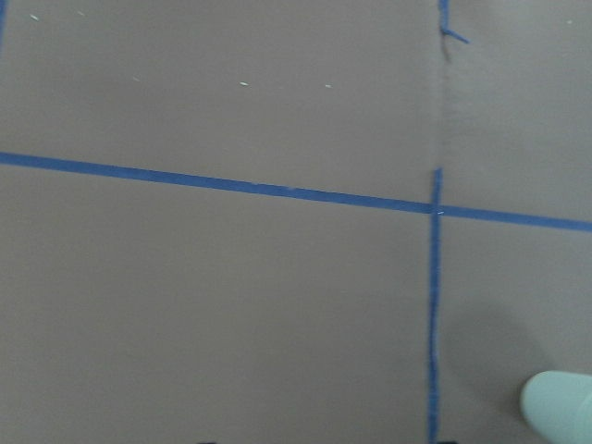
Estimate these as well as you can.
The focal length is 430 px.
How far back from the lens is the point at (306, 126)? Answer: Roughly 39.0 centimeters from the viewpoint.
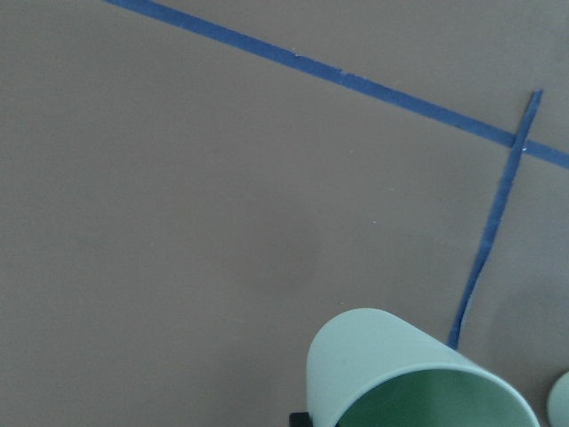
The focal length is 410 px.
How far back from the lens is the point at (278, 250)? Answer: Roughly 27.8 centimeters from the viewpoint.
